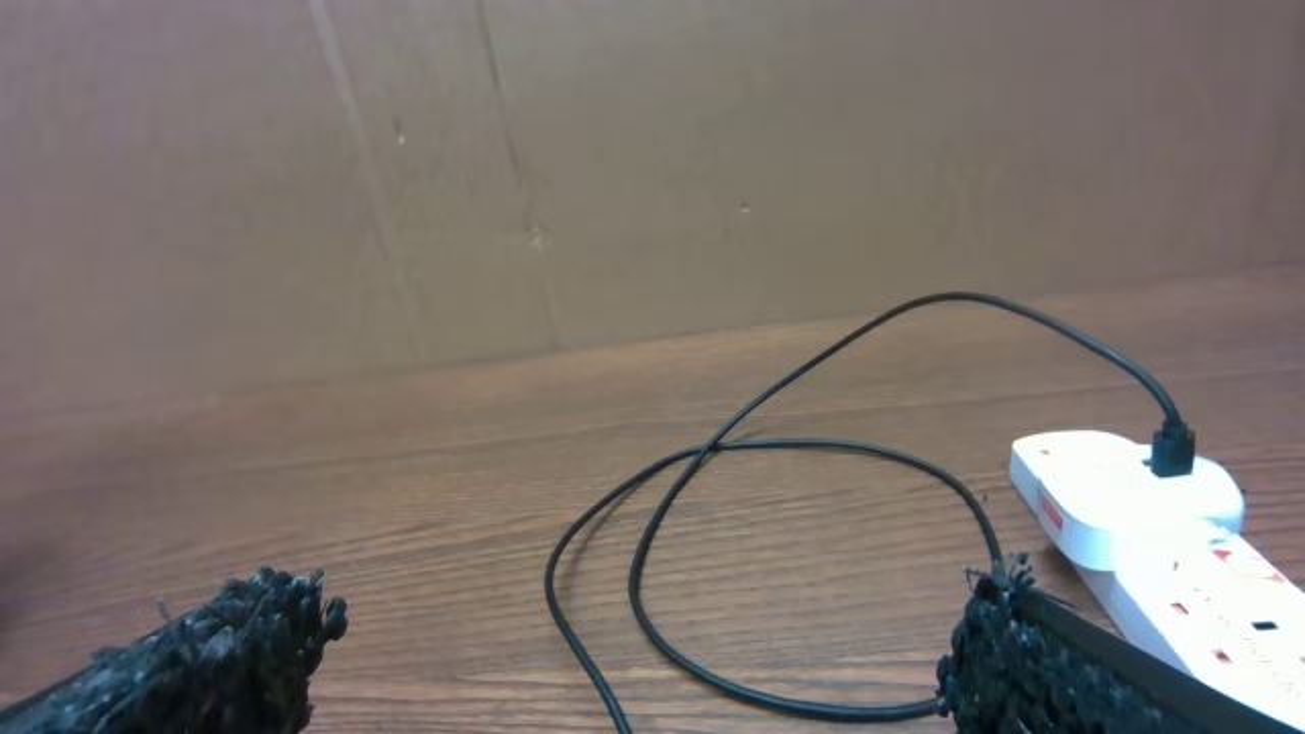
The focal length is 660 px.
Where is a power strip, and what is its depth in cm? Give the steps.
Position in the image: (1204, 604)
Endpoints: (1113, 620), (1240, 524)
Size in pixels = √((1240 − 1113)² + (620 − 524)²) = 159 px
Real size ≈ 6.2 cm
Distance from the camera = focal length × real size / size in pixels = 660 × 6.2 / 159 = 25.7 cm
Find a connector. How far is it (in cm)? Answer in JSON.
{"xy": [1175, 437], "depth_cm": 26.7}
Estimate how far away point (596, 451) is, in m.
0.48
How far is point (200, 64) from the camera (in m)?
0.57
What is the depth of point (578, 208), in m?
0.60
